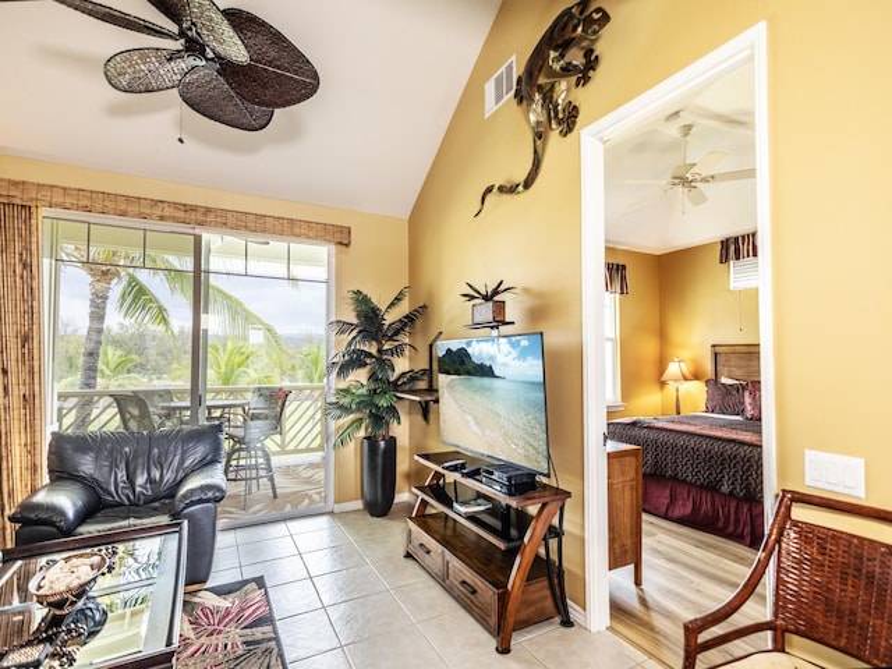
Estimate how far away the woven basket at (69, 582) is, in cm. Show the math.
Endpoints: (44, 607), (101, 550)
Actual span ≈ 29.7 cm
Apparent span = sqrt((101 - 44)^2 + (607 - 550)^2) = 81 px
Focal length ≈ 450 px
Depth = focal length * actual span / apparent span = 450 * 29.7 / 81 = 165.0 cm
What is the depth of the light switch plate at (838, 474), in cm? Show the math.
Endpoints: (803, 468), (866, 479)
Actual span ≈ 19.6 cm
Apparent span = sqrt((866 - 803)^2 + (479 - 468)^2) = 64 px
Depth = focal length * actual span / apparent span = 450 * 19.6 / 64 = 137.8 cm
